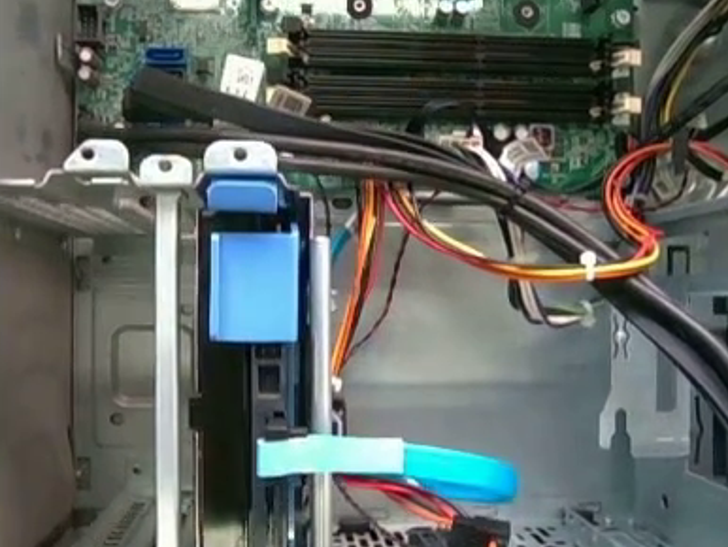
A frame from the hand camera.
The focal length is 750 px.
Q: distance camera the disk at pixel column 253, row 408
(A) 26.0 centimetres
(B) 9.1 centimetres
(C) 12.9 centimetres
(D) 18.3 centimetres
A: (D) 18.3 centimetres
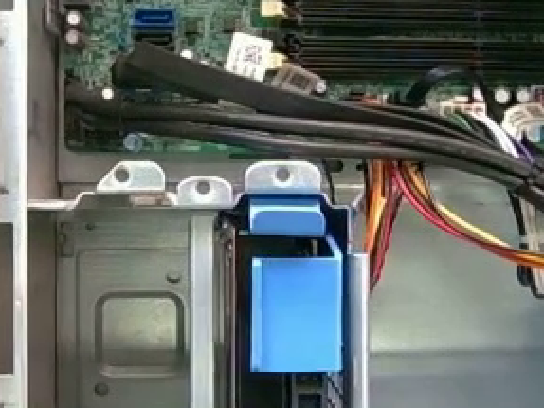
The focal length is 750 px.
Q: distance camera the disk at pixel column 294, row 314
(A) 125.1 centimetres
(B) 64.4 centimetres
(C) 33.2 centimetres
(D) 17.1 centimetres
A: (D) 17.1 centimetres
